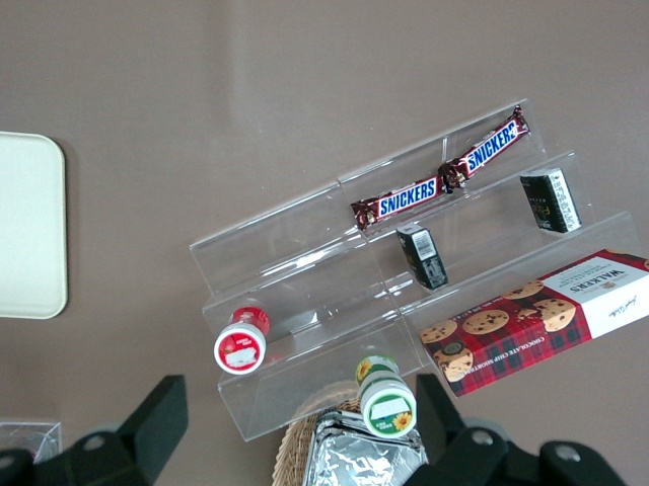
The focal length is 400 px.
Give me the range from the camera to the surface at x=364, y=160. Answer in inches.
22.7 in
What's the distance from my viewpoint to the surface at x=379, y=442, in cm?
53.4 cm
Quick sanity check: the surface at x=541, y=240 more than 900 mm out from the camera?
no
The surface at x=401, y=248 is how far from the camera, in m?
0.597 m
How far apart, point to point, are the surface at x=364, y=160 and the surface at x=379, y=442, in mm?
386 mm
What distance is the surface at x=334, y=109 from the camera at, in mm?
566 mm
